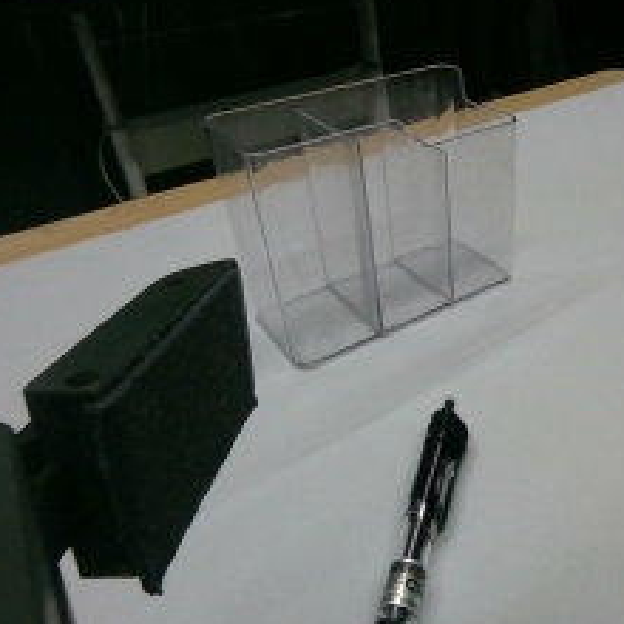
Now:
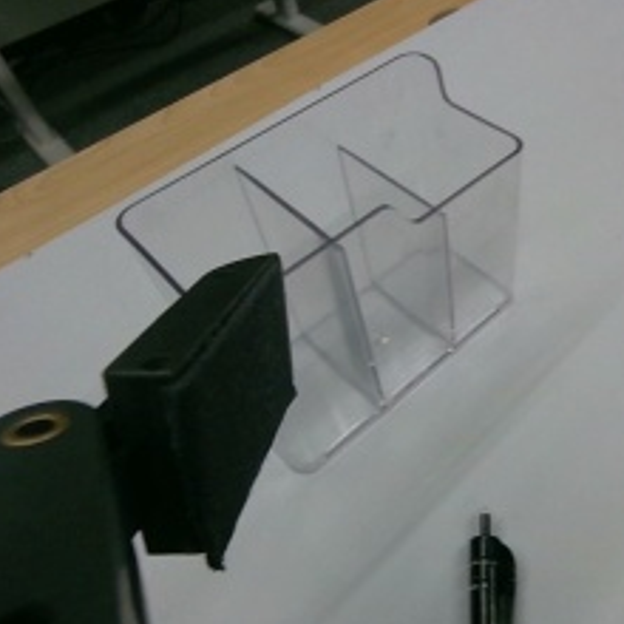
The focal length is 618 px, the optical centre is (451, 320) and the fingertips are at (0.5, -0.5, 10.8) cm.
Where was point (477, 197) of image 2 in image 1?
[474, 146]
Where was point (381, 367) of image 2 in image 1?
[384, 308]
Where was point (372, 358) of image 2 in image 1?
[379, 299]
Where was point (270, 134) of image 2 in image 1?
[326, 97]
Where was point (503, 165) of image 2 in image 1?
[500, 129]
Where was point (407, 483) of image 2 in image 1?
[388, 384]
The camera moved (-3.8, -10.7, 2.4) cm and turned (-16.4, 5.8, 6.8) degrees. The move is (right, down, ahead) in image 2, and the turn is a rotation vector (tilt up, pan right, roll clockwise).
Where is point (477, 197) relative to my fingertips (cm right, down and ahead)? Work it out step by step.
Match in image 1: (474, 146)
Lens distortion: small
With the camera's turn undone = (474, 146) rotated by (16.4, -5.8, -6.8) degrees = (375, -67)
Disparity in y = -67 − 197 = -264 px
Pixels from centre = -67 − 320 = -387 px
Depth = (focal length × move down − pixels from centre × move ahead) ÷ disparity = (618 × (-10.7) − (-387) × 2.4) ÷ (-264) = (-6612.6 − (-928.8)) ÷ (-264) = -5683.8 ÷ (-264) = 21.5 cm
Right of the camera = (x − centre x) × depth ÷ focal length = (477 − 451) × 21.5 ÷ 618 = 0.9 cm
Down from the camera = (y − centre y) × depth ÷ focal length = (197 − 320) × 21.5 ÷ 618 = -4.3 cm
From the fingertips = (right, down, depth) − fingertips = (0.9, -4.3, 21.5) − (0.5, -0.5, 10.8) = (0.4, -3.8, 10.7) cm
Would closing now pinch that exact spot? no
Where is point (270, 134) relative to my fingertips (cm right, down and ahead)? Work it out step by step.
Match in image 1: (326, 97)
Lens distortion: small
With the camera's turn undone = (326, 97) rotated by (16.4, -5.8, -6.8) degrees = (189, -119)
Disparity in y = -119 − 134 = -253 px
Pixels from centre = -119 − 320 = -439 px
Depth = (focal length × move down − pixels from centre × move ahead) ÷ disparity = (618 × (-10.7) − (-439) × 2.4) ÷ (-253) = (-6612.6 − (-1053.6)) ÷ (-253) = -5559 ÷ (-253) = 22.0 cm
Right of the camera = (x − centre x) × depth ÷ focal length = (270 − 451) × 22.0 ÷ 618 = -6.4 cm
Down from the camera = (y − centre y) × depth ÷ focal length = (134 − 320) × 22.0 ÷ 618 = -6.6 cm
From the fingertips = (right, down, depth) − fingertips = (-6.4, -6.6, 22.0) − (0.5, -0.5, 10.8) = (-6.9, -6.1, 11.2) cm
Would closing now pinch that exact spot? no
